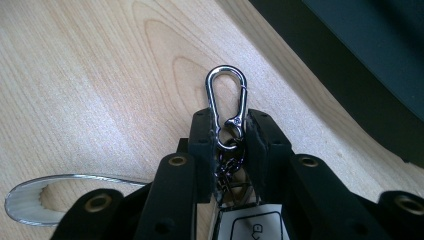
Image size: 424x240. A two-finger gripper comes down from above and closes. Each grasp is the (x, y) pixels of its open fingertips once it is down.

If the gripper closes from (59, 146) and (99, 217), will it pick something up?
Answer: Yes

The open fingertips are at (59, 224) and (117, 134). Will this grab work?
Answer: No

